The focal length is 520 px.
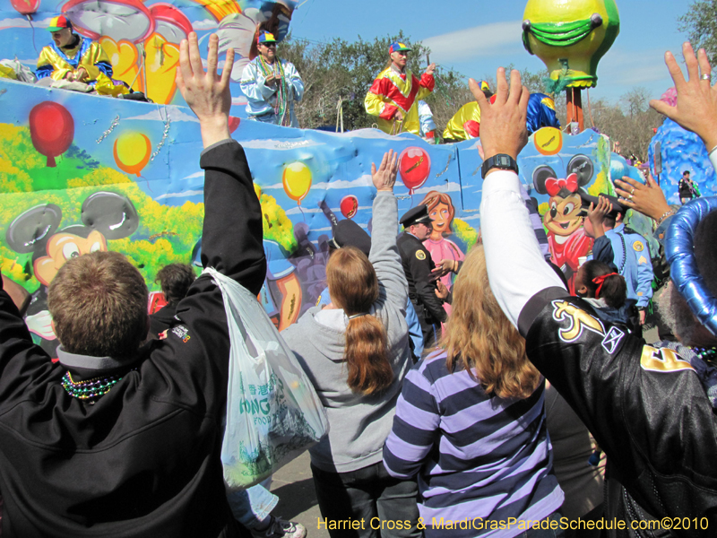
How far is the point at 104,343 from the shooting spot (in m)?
1.37

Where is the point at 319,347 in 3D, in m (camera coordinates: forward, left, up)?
(2.34, 0.18, -0.35)

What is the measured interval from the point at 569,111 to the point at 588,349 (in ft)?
28.8

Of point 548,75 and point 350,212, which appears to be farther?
point 548,75

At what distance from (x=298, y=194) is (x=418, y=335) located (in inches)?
90.6

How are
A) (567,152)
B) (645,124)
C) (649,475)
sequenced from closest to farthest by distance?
1. (649,475)
2. (567,152)
3. (645,124)

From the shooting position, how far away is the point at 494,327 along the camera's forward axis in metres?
1.74

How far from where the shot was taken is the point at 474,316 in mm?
1776

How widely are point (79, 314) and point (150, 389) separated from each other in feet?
0.90

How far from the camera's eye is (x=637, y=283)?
5172mm

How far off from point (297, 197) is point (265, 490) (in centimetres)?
335

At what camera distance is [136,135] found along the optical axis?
15.4ft

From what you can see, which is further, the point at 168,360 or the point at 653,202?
the point at 653,202

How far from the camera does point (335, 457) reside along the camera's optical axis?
232cm

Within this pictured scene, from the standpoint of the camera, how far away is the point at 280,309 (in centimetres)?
552

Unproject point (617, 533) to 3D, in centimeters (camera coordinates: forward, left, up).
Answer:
(131, -65, -67)

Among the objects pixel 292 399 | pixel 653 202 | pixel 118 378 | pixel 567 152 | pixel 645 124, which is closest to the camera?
pixel 118 378

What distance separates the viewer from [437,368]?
1.82m

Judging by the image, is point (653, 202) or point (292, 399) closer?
point (292, 399)

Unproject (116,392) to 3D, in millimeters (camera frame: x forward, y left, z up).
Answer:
(1319, 614, -313)

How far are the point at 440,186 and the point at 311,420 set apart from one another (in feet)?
18.6

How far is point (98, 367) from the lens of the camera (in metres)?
1.36

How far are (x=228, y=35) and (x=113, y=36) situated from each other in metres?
1.57
